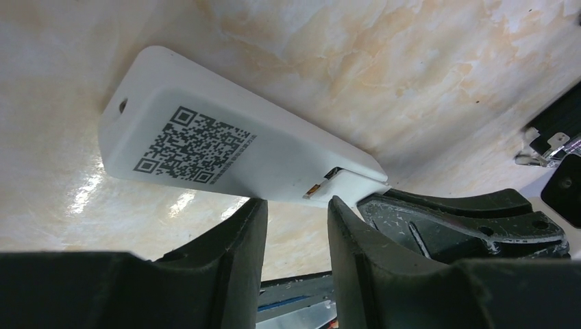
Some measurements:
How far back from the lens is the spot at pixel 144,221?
Roughly 140 millimetres

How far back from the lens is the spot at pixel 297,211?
Roughly 208 millimetres

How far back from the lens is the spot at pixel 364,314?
Roughly 67 millimetres

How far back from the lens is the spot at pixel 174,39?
Roughly 82 millimetres

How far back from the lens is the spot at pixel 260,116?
Roughly 93 millimetres

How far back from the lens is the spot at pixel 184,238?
Roughly 169 millimetres

